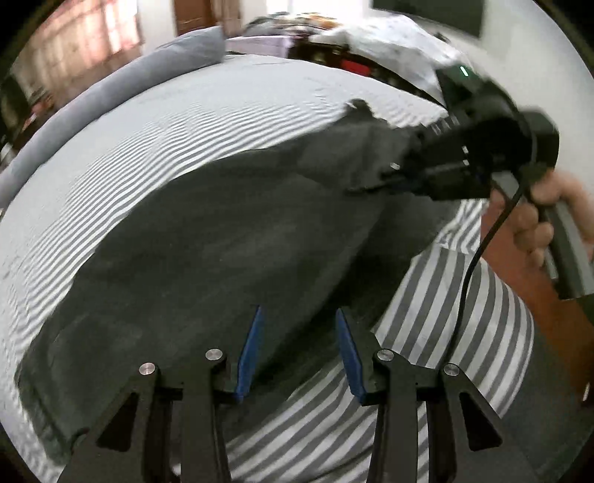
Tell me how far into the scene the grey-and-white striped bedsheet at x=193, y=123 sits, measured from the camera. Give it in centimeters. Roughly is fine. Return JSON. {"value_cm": 35}
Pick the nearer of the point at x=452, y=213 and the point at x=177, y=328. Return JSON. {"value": "point at x=177, y=328"}
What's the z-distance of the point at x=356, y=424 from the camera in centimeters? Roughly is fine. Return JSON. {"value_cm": 13}
